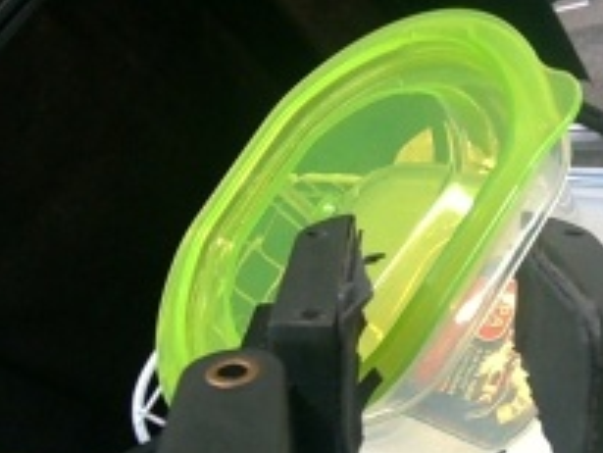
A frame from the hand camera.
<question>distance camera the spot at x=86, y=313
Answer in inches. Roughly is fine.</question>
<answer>49 in</answer>
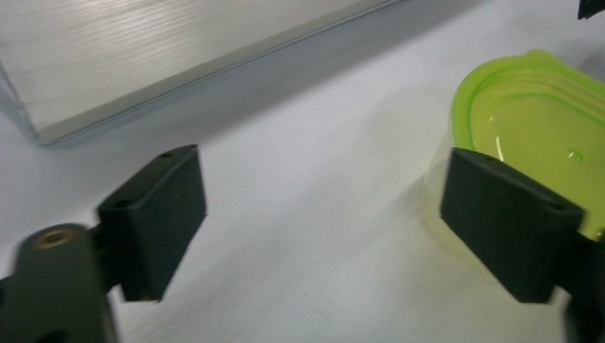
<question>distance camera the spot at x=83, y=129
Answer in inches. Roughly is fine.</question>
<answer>6 in</answer>
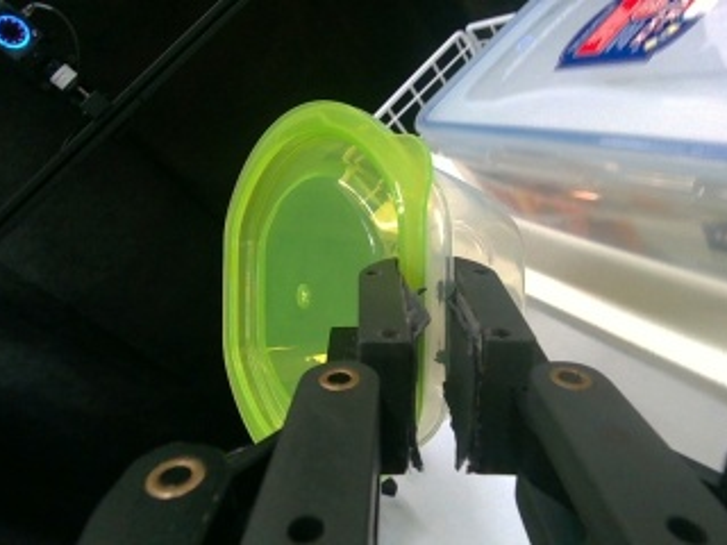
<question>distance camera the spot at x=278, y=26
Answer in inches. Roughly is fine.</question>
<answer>45 in</answer>
